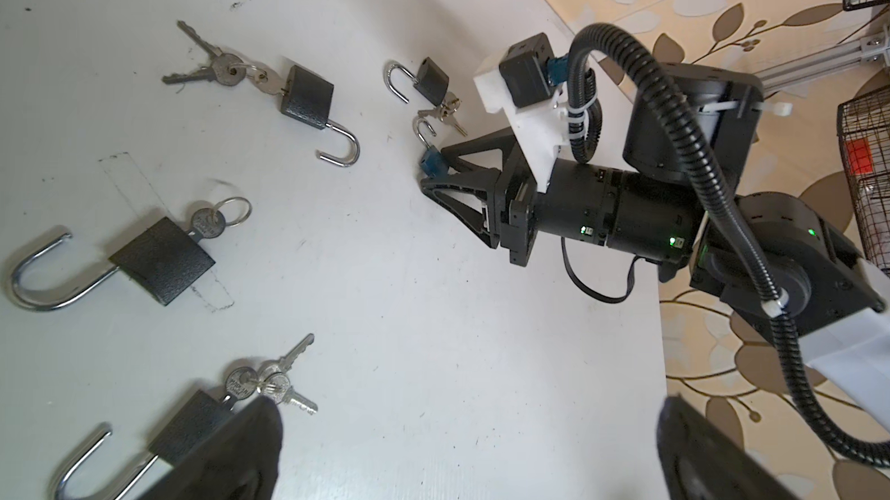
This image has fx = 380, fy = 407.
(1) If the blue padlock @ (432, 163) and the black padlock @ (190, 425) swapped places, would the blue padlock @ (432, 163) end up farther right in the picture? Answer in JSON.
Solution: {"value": "no"}
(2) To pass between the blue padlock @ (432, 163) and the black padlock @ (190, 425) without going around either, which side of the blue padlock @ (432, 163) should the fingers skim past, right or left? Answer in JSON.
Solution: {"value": "left"}
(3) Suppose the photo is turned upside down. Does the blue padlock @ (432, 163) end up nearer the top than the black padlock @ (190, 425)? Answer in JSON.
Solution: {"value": "no"}
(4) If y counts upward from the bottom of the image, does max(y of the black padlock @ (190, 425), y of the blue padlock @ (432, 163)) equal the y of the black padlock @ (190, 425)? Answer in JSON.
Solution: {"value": "no"}
